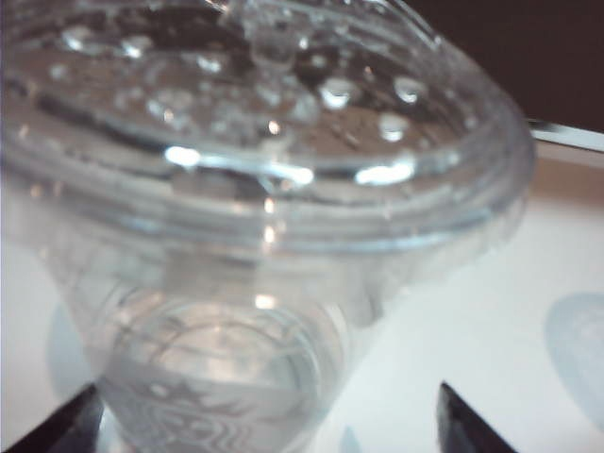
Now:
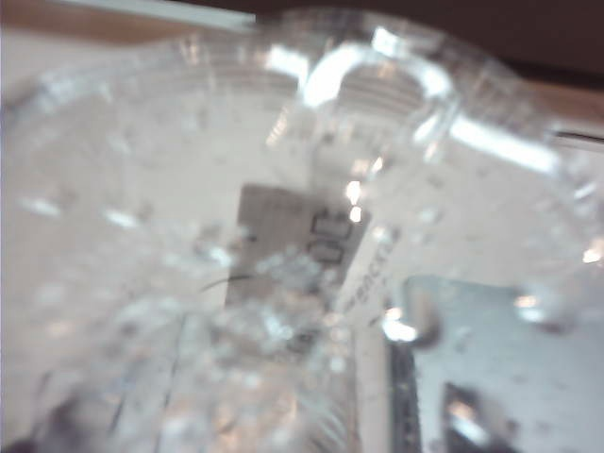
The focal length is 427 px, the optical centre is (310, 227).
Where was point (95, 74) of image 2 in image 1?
out of view
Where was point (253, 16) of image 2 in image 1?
out of view
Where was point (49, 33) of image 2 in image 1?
out of view
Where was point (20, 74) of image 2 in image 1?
out of view
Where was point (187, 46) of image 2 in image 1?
out of view
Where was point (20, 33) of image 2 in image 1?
out of view
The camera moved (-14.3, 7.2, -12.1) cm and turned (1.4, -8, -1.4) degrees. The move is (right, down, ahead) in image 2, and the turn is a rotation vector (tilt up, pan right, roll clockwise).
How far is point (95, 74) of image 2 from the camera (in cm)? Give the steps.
Same point in image 1: out of view, so can't triangulate
Depth ≈ 36.5 cm
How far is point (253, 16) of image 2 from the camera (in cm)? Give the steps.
Same point in image 1: out of view, so can't triangulate
Depth ≈ 47.4 cm
